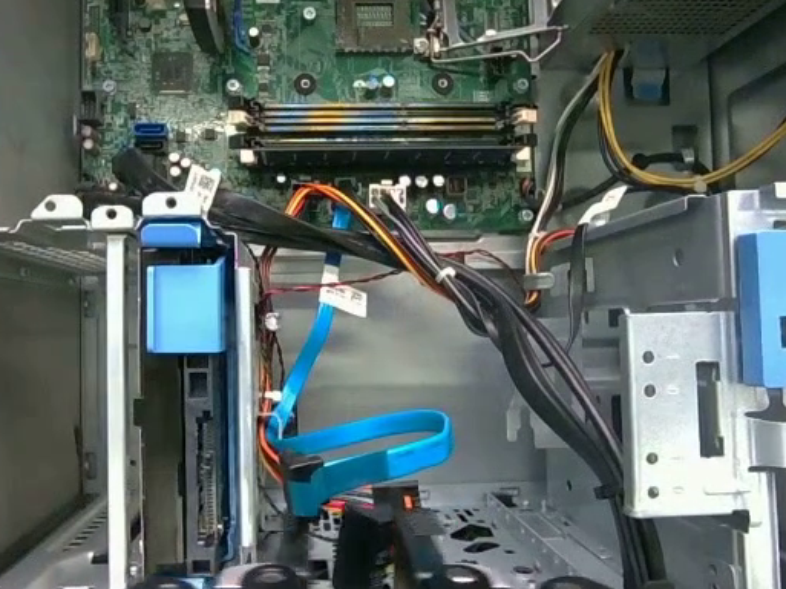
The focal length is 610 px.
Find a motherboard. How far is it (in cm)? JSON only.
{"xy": [256, 52], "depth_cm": 32.8}
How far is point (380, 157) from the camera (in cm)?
30.6
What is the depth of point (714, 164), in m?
0.340
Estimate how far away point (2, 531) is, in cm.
21.9
